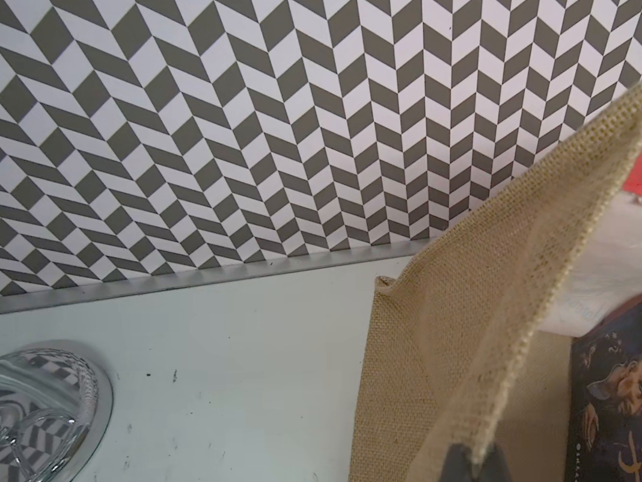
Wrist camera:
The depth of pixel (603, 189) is 85mm.
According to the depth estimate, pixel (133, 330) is 499mm from the camera.
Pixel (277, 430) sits 401mm from the camera.
